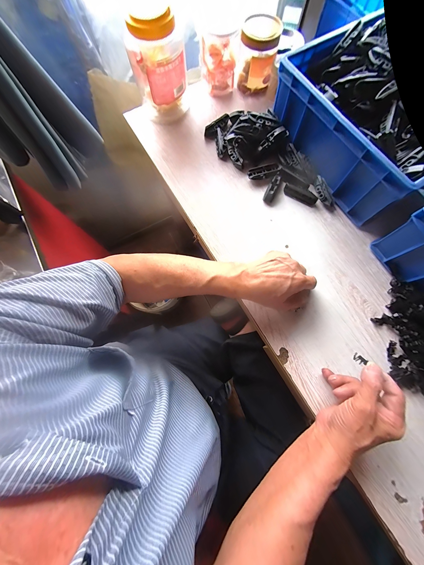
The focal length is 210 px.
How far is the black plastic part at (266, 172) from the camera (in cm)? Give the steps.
Opposite edges: (247, 176), (280, 168)
Actual span ≈ 7.4 cm
Span in the image = √((280 − 247)² + (176 − 168)²) = 34 px
Distance = focal length × actual span ÷ span in the image = 210 × 7.4 ÷ 34 = 45.7 cm
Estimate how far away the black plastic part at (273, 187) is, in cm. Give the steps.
Opposite edges: (279, 174), (265, 204)
Actual span ≈ 6.9 cm
Span in the image = √((279 − 265)² + (204 − 174)²) = 33 px
Distance = focal length × actual span ÷ span in the image = 210 × 6.9 ÷ 33 = 43.9 cm
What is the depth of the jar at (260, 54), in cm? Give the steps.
Opposite edges: (266, 13), (246, 94)
Actual span ≈ 18.9 cm
Span in the image = √((266 − 246)² + (94 − 13)²) = 83 px
Distance = focal length × actual span ÷ span in the image = 210 × 18.9 ÷ 83 = 47.8 cm
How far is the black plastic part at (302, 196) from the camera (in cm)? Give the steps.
Opposite edges: (284, 186), (316, 202)
Actual span ≈ 7.5 cm
Span in the image = √((316 − 284)² + (202 − 186)²) = 36 px
Distance = focal length × actual span ÷ span in the image = 210 × 7.5 ÷ 36 = 43.8 cm
